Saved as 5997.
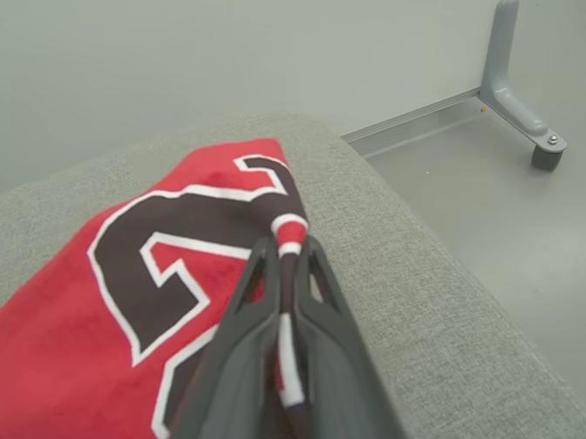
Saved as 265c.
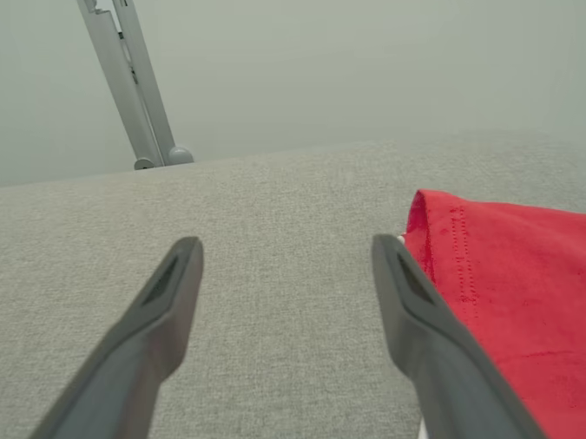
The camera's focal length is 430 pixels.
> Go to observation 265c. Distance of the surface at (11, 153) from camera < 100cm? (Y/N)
Y
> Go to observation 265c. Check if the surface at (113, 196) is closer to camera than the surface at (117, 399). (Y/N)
N
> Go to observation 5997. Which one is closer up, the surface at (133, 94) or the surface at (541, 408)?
surface at (541, 408)
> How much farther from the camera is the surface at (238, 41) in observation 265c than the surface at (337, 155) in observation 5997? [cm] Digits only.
31.7
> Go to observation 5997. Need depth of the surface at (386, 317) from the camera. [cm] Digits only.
20.6
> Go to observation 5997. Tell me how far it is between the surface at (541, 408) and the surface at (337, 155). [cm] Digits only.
19.4
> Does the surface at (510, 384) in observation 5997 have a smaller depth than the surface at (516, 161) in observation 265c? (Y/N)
Y
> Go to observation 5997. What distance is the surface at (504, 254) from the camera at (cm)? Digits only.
62.1
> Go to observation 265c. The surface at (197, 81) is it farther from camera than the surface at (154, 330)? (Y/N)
Y
